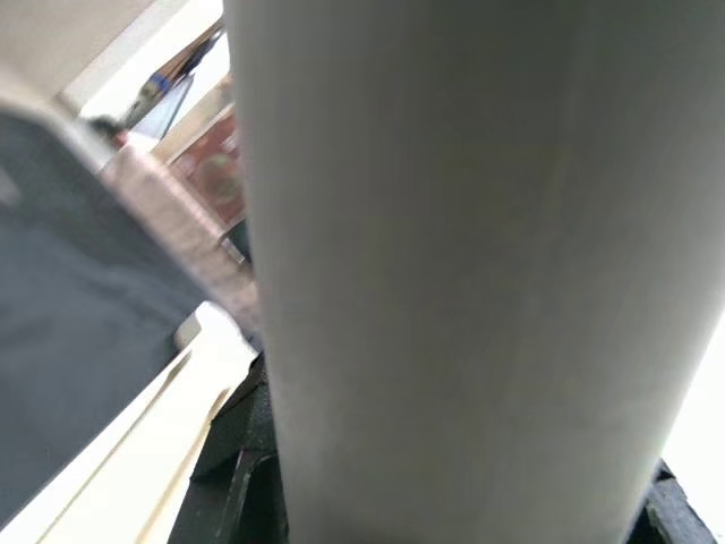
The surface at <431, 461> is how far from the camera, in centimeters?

Estimated at 5.2 cm.

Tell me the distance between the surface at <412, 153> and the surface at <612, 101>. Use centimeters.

Close to 1.6 cm.

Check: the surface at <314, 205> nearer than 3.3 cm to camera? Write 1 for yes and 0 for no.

0

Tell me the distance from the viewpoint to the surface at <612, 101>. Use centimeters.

Roughly 3.6 cm from the viewpoint.

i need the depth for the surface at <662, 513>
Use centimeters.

Somewhere near 6.1 cm.

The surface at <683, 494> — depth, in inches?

The surface at <683, 494> sits about 2.5 in away.

